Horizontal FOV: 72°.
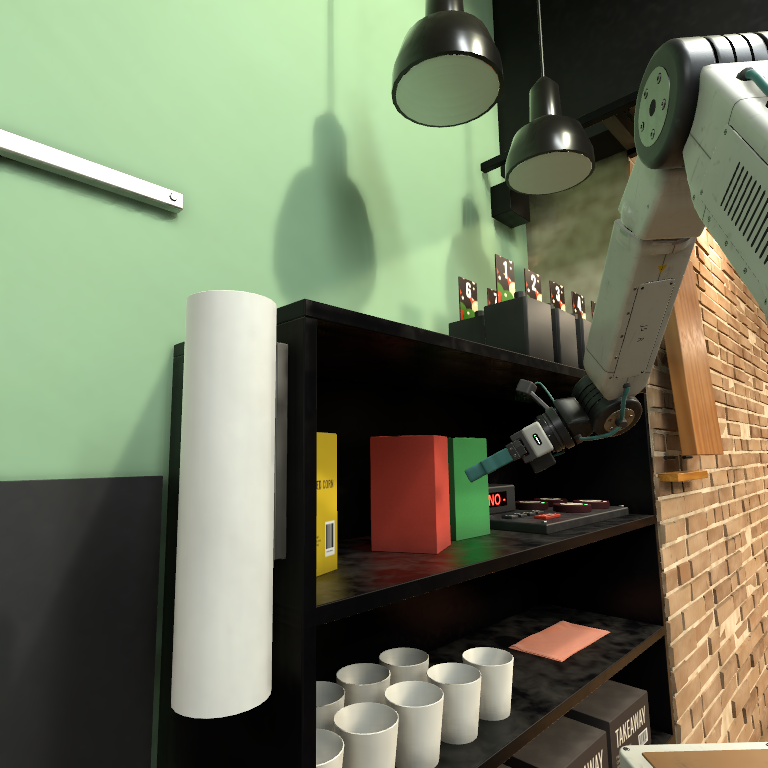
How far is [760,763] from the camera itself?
393 millimetres

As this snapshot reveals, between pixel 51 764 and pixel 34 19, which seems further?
pixel 34 19

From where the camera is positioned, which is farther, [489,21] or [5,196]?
[489,21]

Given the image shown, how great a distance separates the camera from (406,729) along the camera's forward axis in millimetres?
749

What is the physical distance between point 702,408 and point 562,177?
0.77 meters

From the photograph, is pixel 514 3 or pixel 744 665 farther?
pixel 744 665

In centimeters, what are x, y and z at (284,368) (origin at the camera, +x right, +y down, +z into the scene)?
(-11.8, -1.8, 62.5)

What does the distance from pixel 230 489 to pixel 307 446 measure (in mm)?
103

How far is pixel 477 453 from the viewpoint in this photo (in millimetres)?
1097

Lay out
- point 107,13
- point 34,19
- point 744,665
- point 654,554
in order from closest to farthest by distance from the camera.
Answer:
point 34,19 → point 107,13 → point 654,554 → point 744,665

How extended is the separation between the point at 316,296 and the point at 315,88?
471mm

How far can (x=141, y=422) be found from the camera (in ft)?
2.66

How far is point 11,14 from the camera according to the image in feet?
2.44

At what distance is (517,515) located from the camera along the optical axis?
118.3 cm

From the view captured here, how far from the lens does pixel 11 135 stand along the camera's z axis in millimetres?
708

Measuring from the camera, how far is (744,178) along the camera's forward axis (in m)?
0.39

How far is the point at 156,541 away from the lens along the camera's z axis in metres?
0.80

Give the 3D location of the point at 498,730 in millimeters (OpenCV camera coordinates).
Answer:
(186, 564, 856)

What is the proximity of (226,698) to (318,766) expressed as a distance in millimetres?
192

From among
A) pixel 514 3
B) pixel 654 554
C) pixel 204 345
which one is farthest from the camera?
pixel 514 3

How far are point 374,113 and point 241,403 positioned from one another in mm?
1018

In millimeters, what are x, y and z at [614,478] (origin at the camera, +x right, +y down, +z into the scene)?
(647, 265, 1478)

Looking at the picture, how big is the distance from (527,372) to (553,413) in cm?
26.3
